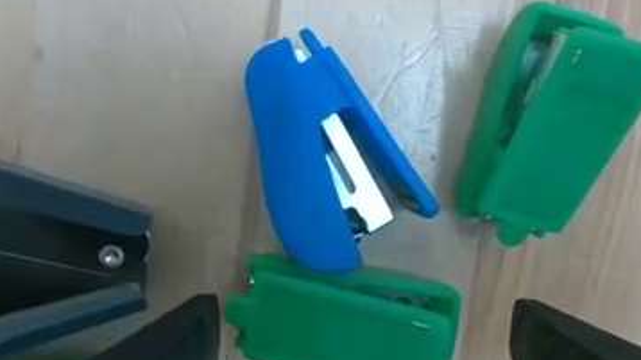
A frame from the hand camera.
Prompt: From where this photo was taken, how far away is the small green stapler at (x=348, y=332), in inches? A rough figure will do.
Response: Around 4 in.

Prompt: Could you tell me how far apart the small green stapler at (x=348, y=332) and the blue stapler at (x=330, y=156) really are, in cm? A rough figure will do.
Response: Around 3 cm.

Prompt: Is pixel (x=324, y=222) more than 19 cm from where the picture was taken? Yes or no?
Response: No.

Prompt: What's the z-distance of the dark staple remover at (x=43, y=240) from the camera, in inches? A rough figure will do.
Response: Around 4 in.

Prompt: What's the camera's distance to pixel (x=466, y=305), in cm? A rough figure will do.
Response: Around 12 cm.

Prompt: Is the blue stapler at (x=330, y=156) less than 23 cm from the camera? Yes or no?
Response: Yes.

